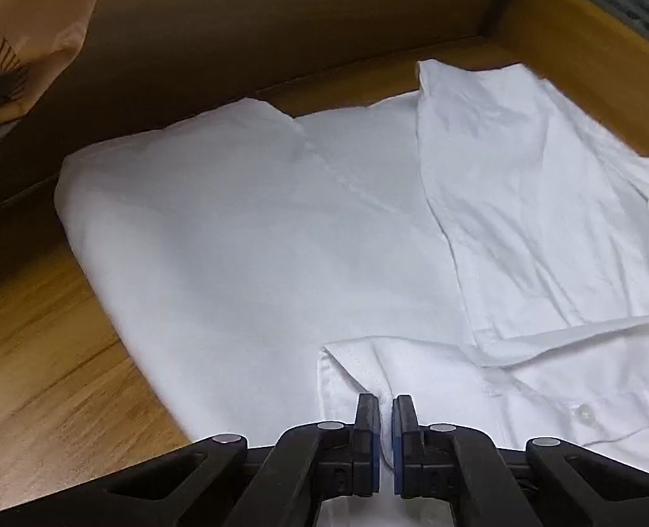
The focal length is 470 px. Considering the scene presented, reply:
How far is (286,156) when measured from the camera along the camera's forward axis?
24.3 centimetres

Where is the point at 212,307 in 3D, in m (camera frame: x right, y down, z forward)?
(-0.043, 0.016, 0.176)

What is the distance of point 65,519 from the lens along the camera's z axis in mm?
61

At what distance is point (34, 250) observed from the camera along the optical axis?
180 millimetres

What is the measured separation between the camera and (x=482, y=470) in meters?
0.079

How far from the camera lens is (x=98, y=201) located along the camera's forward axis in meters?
0.187

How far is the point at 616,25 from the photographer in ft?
1.496

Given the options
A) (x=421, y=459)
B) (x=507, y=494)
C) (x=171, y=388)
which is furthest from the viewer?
(x=171, y=388)

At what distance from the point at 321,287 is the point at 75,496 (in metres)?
0.142

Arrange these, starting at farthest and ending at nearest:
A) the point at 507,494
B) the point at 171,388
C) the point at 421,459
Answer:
the point at 171,388 → the point at 421,459 → the point at 507,494

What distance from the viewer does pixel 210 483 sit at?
0.077 meters

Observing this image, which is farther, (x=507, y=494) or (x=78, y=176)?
(x=78, y=176)

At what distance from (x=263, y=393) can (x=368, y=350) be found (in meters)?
0.041

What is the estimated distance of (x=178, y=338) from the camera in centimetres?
16.4

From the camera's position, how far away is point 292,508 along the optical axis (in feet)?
0.228

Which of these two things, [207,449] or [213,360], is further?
[213,360]

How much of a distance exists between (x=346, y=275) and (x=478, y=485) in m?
0.138

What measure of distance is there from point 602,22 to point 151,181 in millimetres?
561

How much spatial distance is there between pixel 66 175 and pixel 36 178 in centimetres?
4.4

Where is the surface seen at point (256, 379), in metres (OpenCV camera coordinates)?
(-0.025, 0.041, 0.165)

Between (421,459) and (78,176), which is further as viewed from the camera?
(78,176)

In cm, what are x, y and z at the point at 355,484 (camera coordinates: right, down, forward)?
(0.6, 4.9, 9.8)

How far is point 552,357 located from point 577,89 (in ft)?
1.577
